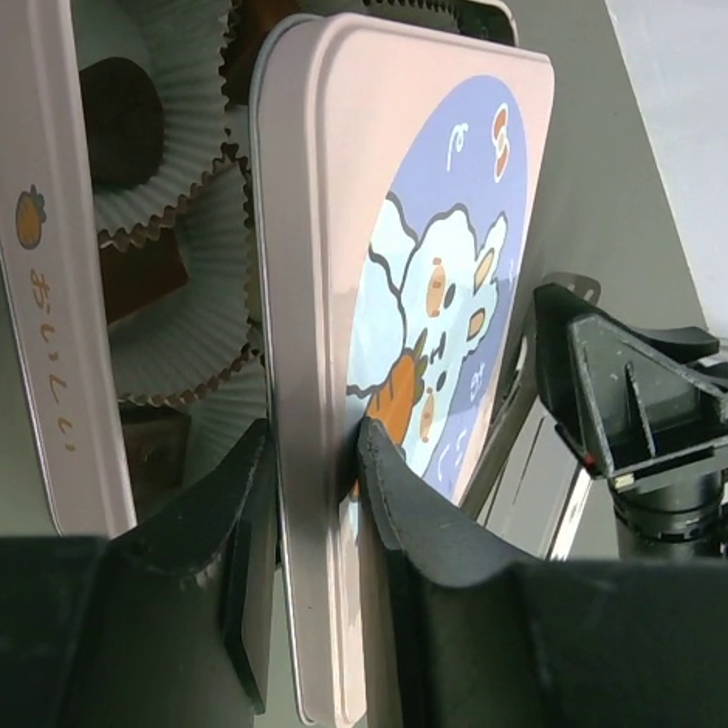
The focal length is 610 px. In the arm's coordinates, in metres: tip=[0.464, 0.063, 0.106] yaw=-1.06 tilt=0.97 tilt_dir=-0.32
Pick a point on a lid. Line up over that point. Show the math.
Lid: at (398, 161)
Where the gripper would land: (177, 382)
Error right in the picture ≈ 0.013 m
Error up in the picture ≈ 0.065 m
Picture right, in the arm's axes = (cos(yaw), sin(yaw)) = (cos(-1.06), sin(-1.06)) = (0.489, -0.872)
Picture up, in the arm's axes = (-sin(yaw), cos(yaw)) = (0.872, 0.489)
Move = error right × picture right + error up × picture up = 0.013 × (0.489, -0.872) + 0.065 × (0.872, 0.489) = (0.063, 0.020) m
New position = tip + move = (0.464, 0.063) + (0.063, 0.020) = (0.527, 0.083) m
Distance to move = √(0.063² + 0.020²) = 0.066 m
Lined up before the move (within 0.02 m)? 0.066 ≥ 0.02, so no
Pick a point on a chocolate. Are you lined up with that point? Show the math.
Chocolate: at (123, 107)
Where the gripper would land: (177, 382)
Error right in the picture ≈ -0.011 m
Error up in the picture ≈ 0.081 m
Picture right, in the arm's axes = (cos(yaw), sin(yaw)) = (cos(-1.06), sin(-1.06)) = (0.489, -0.872)
Picture up, in the arm's axes = (-sin(yaw), cos(yaw)) = (0.872, 0.489)
Move = error right × picture right + error up × picture up = -0.011 × (0.489, -0.872) + 0.081 × (0.872, 0.489) = (0.065, 0.049) m
New position = tip + move = (0.464, 0.063) + (0.065, 0.049) = (0.529, 0.112) m
Distance to move = √(0.065² + 0.049²) = 0.081 m
Lined up (within 0.02 m)? 0.081 ≥ 0.02, so no
